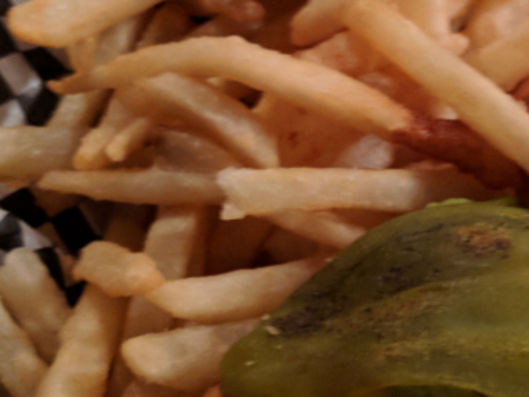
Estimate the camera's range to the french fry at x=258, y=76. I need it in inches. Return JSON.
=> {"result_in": 7.3}
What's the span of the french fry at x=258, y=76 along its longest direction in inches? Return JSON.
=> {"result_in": 2.6}
